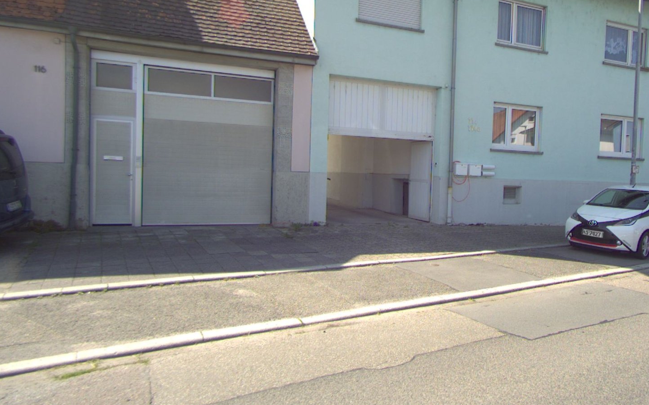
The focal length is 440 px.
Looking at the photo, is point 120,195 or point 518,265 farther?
point 120,195

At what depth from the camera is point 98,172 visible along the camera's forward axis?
32.3 feet

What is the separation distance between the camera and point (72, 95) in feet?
30.4

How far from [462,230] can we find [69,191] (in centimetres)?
846

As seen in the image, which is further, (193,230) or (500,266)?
(193,230)

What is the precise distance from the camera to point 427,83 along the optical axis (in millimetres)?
11740

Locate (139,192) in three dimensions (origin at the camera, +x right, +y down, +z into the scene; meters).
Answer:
(-3.98, -0.23, 10.10)

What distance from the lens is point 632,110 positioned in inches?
454

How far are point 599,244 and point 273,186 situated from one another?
23.7ft

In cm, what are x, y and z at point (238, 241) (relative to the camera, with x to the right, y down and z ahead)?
(-152, 67, 830)

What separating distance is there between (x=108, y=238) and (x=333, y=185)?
10779 millimetres

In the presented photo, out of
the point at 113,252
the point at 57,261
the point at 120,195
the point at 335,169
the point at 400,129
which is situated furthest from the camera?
the point at 335,169

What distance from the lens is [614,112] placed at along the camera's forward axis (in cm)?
1350

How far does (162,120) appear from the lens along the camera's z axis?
10077 mm

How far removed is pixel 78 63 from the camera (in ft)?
30.2

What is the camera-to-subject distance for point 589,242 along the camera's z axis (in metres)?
8.98

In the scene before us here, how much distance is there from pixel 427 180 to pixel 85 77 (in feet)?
27.3

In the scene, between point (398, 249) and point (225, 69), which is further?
point (225, 69)

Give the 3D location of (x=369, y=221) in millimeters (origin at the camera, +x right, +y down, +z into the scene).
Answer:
(1129, 449, 10957)

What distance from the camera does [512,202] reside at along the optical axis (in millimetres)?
12477

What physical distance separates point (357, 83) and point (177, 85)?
423 centimetres

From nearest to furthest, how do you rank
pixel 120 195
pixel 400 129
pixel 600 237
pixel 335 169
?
pixel 600 237 < pixel 120 195 < pixel 400 129 < pixel 335 169

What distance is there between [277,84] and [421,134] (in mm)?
4076
